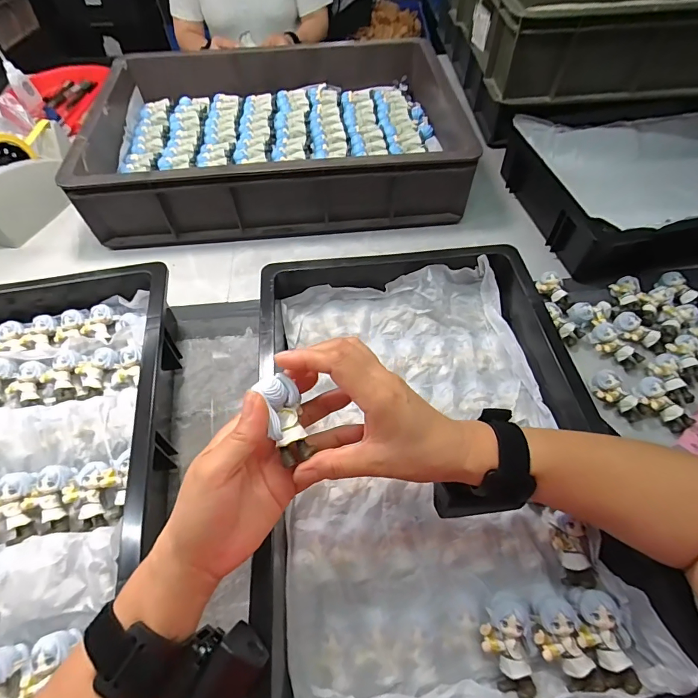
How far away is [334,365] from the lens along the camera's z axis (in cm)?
25.9

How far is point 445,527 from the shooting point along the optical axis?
356 mm

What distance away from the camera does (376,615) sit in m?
0.321

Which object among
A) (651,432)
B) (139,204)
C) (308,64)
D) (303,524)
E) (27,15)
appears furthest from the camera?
(27,15)

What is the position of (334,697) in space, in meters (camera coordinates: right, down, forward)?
(-0.010, 0.236, 0.271)

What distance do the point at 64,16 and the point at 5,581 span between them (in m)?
2.023

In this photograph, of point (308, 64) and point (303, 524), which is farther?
point (308, 64)

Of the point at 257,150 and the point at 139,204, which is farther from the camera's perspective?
the point at 257,150

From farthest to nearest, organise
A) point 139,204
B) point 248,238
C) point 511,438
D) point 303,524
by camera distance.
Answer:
point 248,238, point 139,204, point 303,524, point 511,438

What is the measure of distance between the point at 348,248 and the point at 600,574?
18.82 inches

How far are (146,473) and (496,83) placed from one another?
0.670m

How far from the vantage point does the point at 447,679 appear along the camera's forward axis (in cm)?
30.3

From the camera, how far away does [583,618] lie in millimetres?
304

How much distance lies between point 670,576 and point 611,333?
0.257 m

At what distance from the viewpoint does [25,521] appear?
13.57 inches

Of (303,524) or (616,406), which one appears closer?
(303,524)

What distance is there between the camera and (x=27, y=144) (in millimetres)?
600

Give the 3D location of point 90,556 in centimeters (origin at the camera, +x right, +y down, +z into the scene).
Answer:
(-20.3, 16.3, 31.5)

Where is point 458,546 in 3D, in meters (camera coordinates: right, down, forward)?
(0.095, 0.172, 0.349)

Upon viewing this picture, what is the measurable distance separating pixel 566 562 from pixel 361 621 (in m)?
0.175

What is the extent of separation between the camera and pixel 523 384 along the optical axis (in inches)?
16.60

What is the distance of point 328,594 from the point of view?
0.332 metres

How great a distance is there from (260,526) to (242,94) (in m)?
0.752
